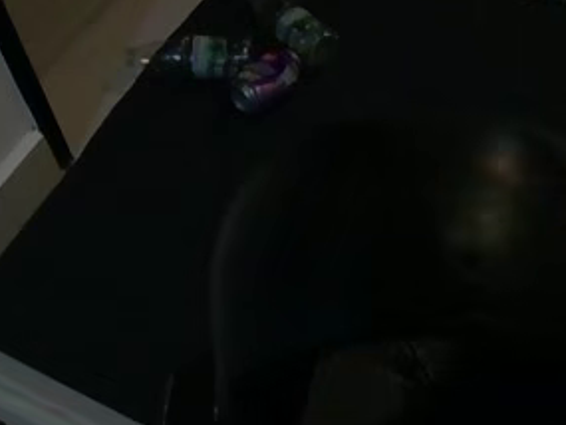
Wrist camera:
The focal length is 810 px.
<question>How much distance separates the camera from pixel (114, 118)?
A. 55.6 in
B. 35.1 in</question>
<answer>A</answer>
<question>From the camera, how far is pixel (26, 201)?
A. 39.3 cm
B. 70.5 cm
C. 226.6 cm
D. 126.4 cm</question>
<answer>D</answer>
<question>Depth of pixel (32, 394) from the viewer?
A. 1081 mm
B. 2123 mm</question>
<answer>A</answer>
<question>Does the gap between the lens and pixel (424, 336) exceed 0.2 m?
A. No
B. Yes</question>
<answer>A</answer>
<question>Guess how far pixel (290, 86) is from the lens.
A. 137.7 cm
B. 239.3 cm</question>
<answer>A</answer>
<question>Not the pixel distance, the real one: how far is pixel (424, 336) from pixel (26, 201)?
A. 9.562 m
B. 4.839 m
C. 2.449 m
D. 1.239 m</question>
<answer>D</answer>
